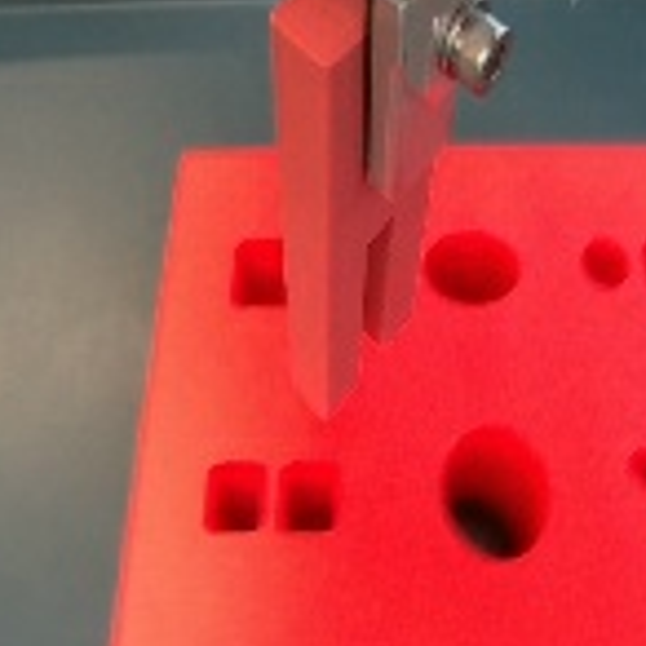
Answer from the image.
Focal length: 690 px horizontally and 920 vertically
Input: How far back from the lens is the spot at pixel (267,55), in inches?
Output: 15.4
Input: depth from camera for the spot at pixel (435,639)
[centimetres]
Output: 21.6
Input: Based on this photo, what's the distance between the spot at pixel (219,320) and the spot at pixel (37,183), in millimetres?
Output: 153
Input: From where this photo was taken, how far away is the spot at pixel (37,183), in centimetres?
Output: 35.6
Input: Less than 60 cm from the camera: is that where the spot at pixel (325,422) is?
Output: yes
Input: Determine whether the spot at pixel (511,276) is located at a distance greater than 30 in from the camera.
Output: no
